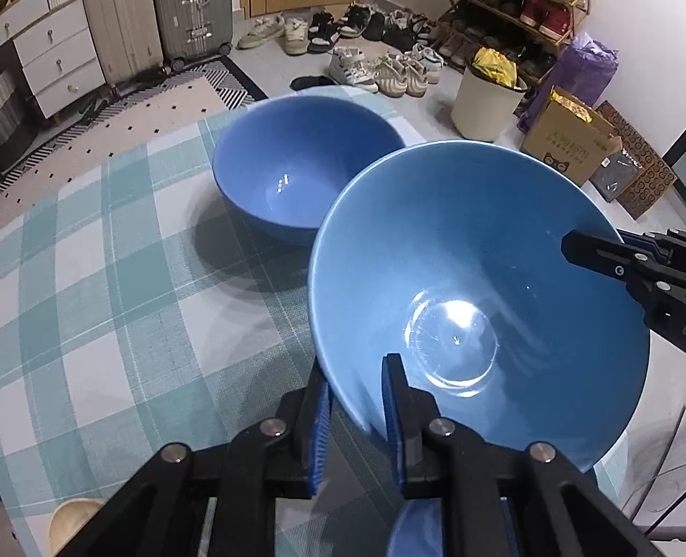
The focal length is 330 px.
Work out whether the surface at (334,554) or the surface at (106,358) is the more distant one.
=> the surface at (106,358)
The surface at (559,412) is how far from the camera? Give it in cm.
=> approx. 13.6 cm
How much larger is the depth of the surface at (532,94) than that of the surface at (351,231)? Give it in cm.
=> approx. 99.4 cm
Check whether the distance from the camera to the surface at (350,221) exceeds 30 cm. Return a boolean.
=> false
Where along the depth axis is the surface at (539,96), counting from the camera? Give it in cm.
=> approx. 102.3 cm
